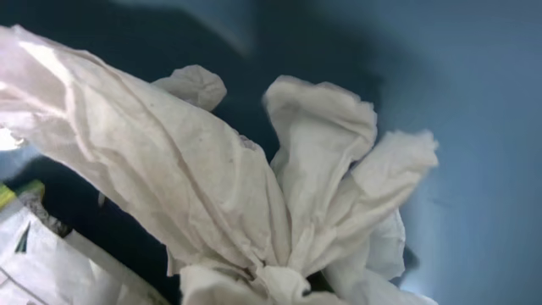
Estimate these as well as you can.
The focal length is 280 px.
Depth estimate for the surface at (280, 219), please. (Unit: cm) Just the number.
7.6

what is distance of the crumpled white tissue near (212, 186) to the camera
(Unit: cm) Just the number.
7.4

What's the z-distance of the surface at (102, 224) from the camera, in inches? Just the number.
3.9

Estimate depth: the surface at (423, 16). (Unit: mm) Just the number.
101

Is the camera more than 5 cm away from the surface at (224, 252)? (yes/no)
Yes.

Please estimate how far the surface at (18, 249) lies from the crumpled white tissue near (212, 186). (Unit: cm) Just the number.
6.4

